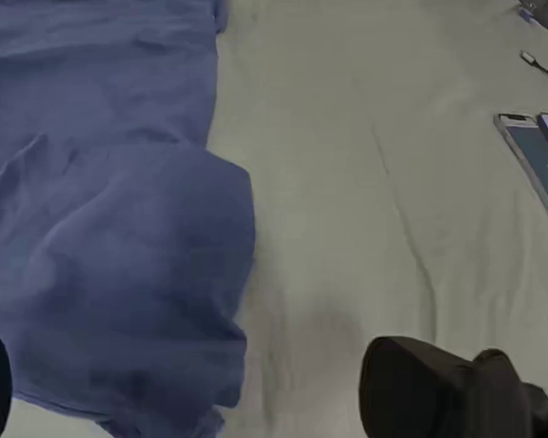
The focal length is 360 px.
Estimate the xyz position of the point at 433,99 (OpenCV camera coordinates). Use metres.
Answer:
(0.160, -0.109, 0.319)

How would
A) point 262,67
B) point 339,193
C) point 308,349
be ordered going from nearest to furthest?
1. point 308,349
2. point 339,193
3. point 262,67

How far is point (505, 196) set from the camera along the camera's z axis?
269 mm

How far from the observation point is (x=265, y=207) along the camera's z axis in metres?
0.222

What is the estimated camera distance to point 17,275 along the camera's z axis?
0.576ft

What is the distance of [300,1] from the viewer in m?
0.389

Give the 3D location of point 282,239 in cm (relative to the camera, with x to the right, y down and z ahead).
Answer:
(0.5, 1.2, 21.3)

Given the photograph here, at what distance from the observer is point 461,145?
0.953 ft

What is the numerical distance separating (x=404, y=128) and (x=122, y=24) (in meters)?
0.281

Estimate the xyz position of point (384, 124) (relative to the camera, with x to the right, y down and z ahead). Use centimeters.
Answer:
(9.4, -7.5, 28.4)

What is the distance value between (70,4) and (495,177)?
0.472 meters

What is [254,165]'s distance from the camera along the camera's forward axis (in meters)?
0.237

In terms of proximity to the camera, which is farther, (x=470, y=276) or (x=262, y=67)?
(x=262, y=67)

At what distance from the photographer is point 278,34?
0.333 metres

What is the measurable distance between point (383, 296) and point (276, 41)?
25.6 cm

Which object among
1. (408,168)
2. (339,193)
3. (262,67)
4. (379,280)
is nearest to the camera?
(379,280)

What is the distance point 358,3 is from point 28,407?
0.527m

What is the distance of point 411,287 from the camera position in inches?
8.32

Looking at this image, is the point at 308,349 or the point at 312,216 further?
the point at 312,216

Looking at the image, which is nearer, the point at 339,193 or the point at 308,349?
the point at 308,349

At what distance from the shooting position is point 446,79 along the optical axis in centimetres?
34.3

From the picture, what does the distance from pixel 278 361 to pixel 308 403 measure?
0.091 ft

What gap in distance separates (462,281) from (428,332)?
0.046 meters
